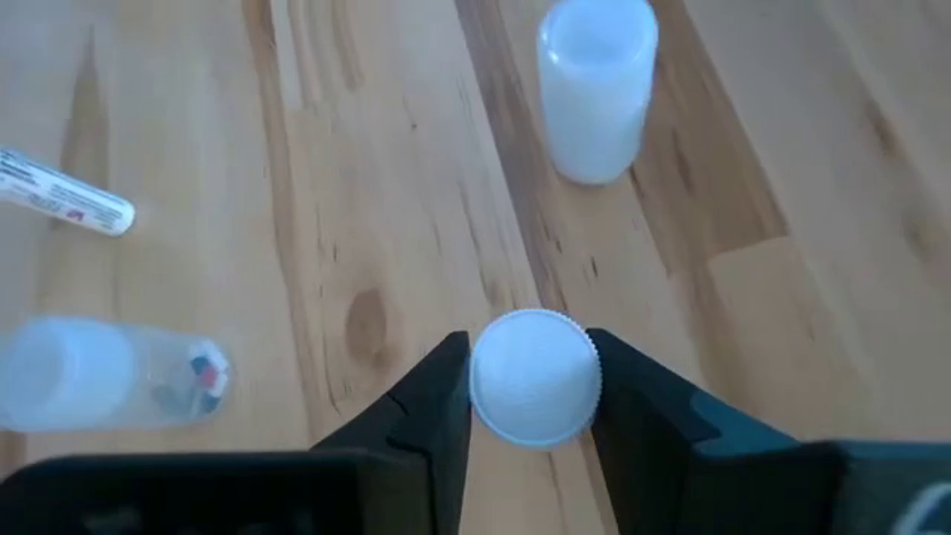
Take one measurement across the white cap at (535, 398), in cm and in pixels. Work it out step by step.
Real size ≈ 2.5 cm
Edge pixels: (535, 309), (535, 448)
Size in pixels = 448 - 309 = 139 px
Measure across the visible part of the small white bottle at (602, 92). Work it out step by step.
Real size ≈ 3.0 cm
Edge pixels: (541, 92), (650, 92)
Size in pixels = 650 - 541 = 109 px
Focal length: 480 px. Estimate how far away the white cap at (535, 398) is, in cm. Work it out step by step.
Depth = focal length · real size / size in pixels = 480 · 2.5 / 139 = 8.6 cm
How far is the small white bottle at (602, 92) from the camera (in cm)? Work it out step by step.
Depth = focal length · real size / size in pixels = 480 · 3.0 / 109 = 13.2 cm
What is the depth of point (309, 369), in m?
0.183
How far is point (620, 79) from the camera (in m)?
0.124
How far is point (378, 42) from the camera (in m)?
0.217
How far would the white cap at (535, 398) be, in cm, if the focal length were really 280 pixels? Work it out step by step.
Depth = focal length · real size / size in pixels = 280 · 2.5 / 139 = 5.0 cm
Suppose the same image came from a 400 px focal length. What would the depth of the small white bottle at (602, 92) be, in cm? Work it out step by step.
Depth = focal length · real size / size in pixels = 400 · 3.0 / 109 = 11.0 cm
